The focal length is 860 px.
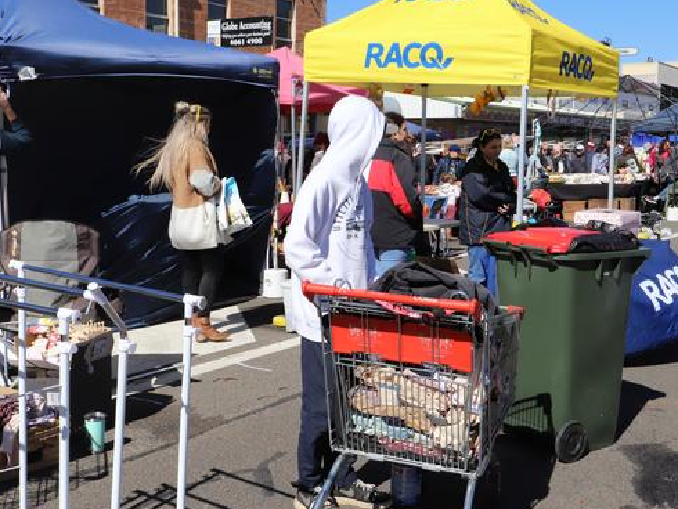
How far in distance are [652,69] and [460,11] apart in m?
54.8

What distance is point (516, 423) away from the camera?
5.02m

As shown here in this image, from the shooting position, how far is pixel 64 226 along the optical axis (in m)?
6.41

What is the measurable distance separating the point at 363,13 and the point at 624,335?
3.80 meters

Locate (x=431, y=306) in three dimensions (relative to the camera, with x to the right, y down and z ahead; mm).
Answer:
(349, 197, 3276)

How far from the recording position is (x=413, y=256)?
698cm

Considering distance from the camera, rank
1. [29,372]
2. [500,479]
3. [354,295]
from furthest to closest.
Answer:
[29,372]
[500,479]
[354,295]

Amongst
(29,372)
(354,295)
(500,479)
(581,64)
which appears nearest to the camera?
(354,295)

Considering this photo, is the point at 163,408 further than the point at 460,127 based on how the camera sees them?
No

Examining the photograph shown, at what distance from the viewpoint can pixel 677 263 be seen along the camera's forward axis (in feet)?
23.6

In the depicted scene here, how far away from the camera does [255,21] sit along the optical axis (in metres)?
13.3

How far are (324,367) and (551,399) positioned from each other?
5.79 ft

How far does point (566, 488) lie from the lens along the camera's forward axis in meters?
4.53

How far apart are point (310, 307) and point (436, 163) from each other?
60.5 ft

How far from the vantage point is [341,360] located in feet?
11.8

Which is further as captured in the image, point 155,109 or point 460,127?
point 460,127

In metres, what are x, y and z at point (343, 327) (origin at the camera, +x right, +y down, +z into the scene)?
(0.02, 0.30, 3.55)

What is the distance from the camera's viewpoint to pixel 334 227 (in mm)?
3873

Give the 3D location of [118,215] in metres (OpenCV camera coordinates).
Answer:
(-2.08, -0.37, 8.02)

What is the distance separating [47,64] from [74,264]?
167 centimetres

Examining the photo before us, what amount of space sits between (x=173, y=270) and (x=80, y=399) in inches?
145

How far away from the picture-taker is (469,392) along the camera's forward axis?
342 cm

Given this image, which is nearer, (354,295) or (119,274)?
(354,295)
